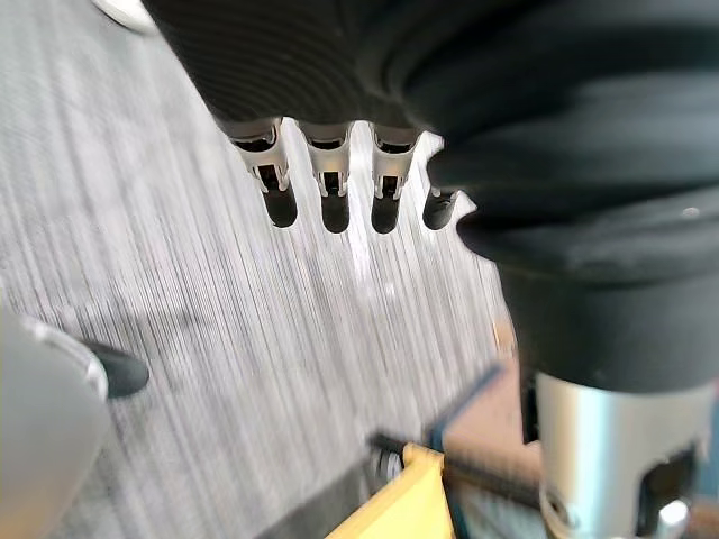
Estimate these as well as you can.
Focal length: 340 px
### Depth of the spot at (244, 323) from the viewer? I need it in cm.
61.4

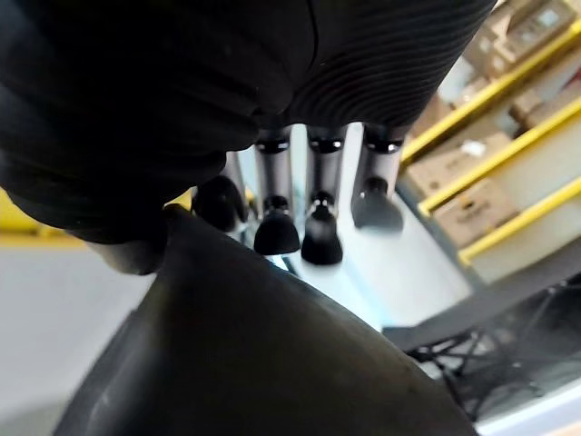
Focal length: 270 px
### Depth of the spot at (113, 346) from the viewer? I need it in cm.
5.3

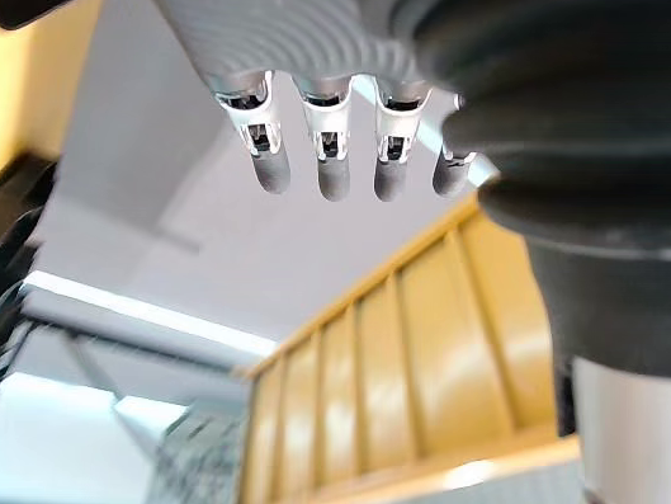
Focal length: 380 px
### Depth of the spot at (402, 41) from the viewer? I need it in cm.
8.5

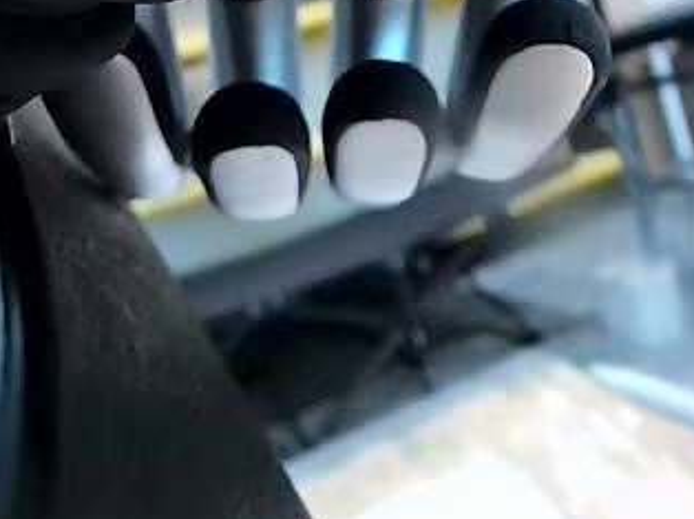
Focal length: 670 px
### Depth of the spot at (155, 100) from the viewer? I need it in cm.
10.2

